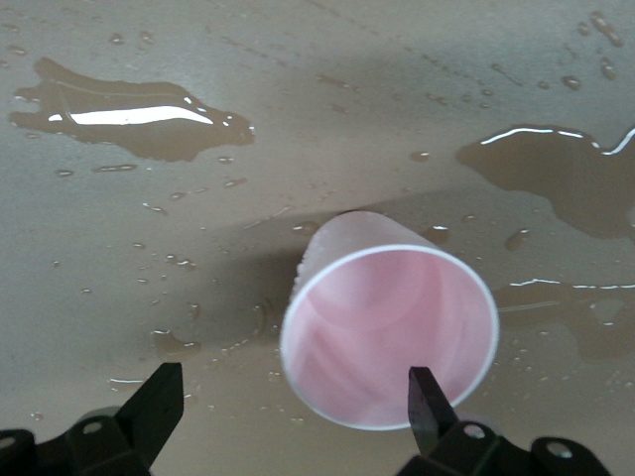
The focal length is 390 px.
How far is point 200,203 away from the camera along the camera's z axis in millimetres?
201

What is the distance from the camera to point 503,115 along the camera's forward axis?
0.632 feet

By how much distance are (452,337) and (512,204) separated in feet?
0.30

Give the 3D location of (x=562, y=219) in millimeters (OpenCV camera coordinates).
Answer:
(135, -13, 213)

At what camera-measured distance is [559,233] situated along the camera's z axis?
8.51 inches

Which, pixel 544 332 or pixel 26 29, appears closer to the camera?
pixel 26 29

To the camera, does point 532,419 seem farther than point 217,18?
Yes

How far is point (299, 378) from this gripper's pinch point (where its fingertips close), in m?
0.03

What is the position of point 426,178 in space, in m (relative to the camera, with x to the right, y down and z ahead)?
(0.055, -0.033, 0.202)

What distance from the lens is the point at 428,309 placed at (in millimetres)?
184

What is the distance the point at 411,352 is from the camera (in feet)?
0.58

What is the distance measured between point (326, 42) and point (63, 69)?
12.3 cm

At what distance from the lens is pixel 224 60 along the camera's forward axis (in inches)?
7.03

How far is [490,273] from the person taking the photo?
0.730ft

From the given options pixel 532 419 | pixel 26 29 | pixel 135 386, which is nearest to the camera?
pixel 26 29

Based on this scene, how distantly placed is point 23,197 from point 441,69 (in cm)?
21.9

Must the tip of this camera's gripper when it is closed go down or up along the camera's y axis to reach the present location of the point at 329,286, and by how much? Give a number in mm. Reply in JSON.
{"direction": "up", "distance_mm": 38}

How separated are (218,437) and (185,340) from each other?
0.255 feet

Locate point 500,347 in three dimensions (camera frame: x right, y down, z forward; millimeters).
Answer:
(113, 66, 241)

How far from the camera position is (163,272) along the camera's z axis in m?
0.21

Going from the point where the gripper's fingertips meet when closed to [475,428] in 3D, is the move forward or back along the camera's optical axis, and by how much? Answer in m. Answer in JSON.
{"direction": "back", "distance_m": 0.060}

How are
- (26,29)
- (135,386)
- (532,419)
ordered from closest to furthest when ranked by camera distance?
(26,29) → (135,386) → (532,419)

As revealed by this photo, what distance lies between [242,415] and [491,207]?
7.84 inches

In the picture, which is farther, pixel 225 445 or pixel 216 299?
pixel 225 445

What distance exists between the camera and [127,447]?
0.09 meters

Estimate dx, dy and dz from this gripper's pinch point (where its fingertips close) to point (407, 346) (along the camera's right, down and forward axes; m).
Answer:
(0.051, -0.013, 0.016)

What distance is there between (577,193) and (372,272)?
120mm
